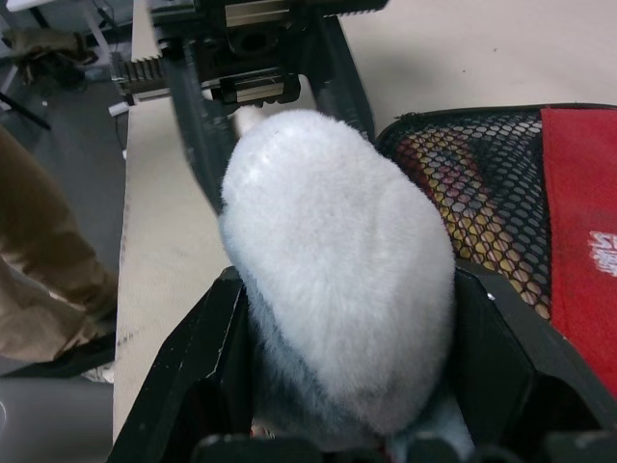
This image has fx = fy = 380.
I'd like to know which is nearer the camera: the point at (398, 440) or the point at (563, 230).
The point at (398, 440), by the look of it.

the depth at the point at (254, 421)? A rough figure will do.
3 inches.

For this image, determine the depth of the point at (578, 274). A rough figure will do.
The point at (578, 274) sits about 4 inches away.

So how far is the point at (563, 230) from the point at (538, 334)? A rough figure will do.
The distance is about 3 inches.

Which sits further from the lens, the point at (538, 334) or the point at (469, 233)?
The point at (469, 233) is deeper.

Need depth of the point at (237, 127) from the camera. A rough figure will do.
The point at (237, 127) sits about 4 inches away.

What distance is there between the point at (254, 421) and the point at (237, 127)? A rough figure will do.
Estimated: 3 inches.

